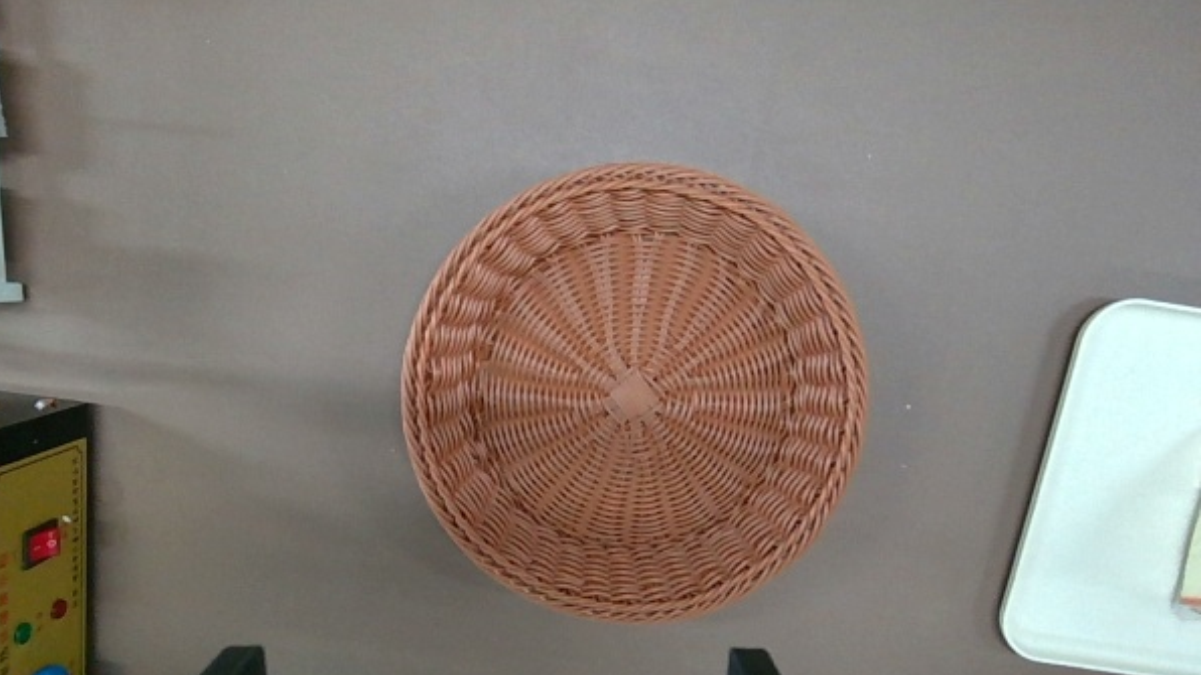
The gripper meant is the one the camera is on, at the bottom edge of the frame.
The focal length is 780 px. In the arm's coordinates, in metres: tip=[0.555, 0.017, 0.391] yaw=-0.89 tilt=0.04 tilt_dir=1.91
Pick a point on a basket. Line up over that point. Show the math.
Basket: at (633, 357)
Spot straight below the gripper: (560, 401)
Gap right in the image ≈ 0.050 m
Gap up in the image ≈ 0.030 m
Image right, in the arm's axes = (cos(yaw), sin(yaw)) = (cos(-0.89), sin(-0.89)) = (0.629, -0.777)
Image up, in the arm's axes = (-sin(yaw), cos(yaw)) = (0.777, 0.629)
Move = gap right × image right + gap up × image up = 0.050 × (0.629, -0.777) + 0.030 × (0.777, 0.629) = (0.055, -0.020) m
Goal = tip + move = (0.555, 0.017) + (0.055, -0.020) = (0.610, -0.003) m
Length of the move = √(0.055² + (-0.020)²) = 0.059 m
Lined up already (within 0.02 m)? 0.059 ≥ 0.02, so no
